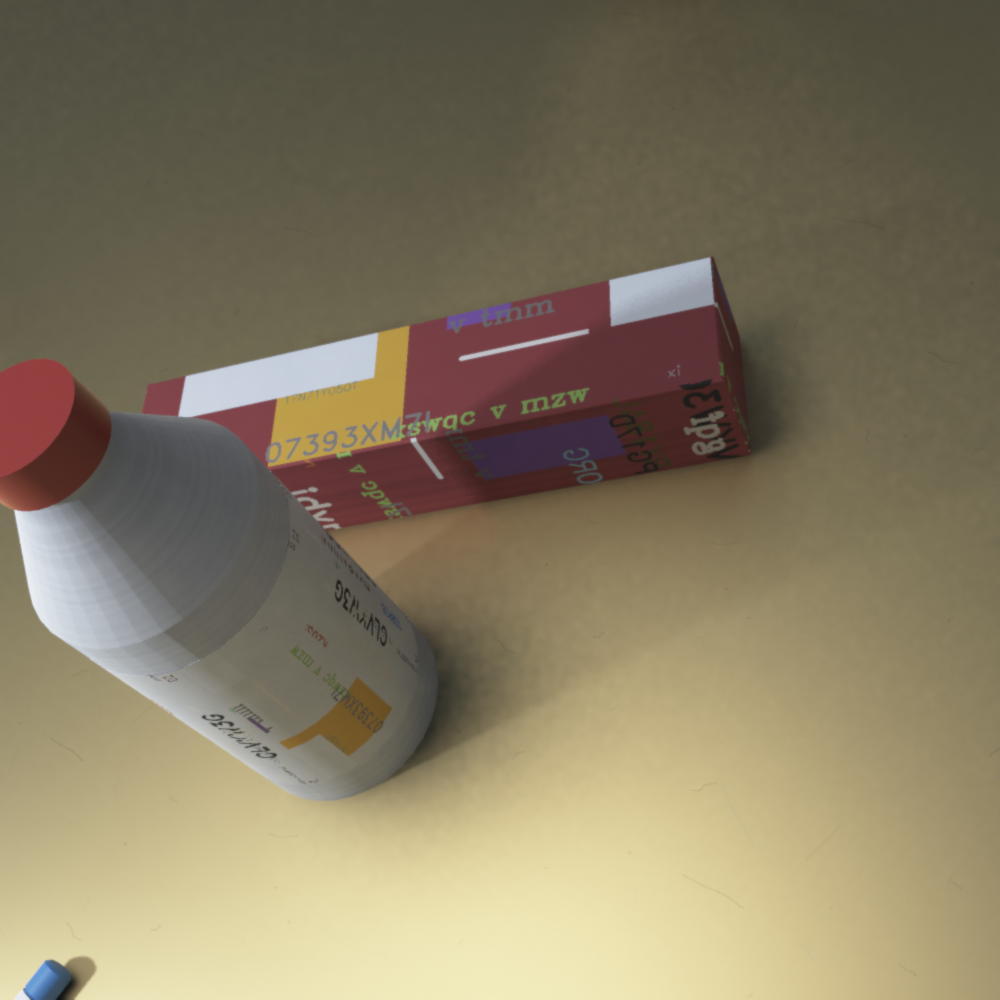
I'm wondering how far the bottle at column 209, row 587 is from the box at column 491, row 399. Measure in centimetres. 12.0 cm
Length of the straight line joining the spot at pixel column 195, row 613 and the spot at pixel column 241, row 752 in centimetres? 7.1 cm
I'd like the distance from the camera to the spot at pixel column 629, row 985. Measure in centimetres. 31.8 cm
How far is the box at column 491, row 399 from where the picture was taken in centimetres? 37.7 cm
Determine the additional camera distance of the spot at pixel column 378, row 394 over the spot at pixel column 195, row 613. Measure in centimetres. 10.7 cm
